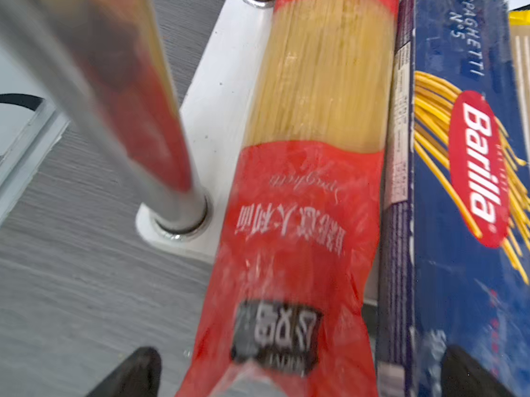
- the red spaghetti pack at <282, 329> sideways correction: 0.3 cm to the left.
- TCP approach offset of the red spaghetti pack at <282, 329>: 1.5 cm.
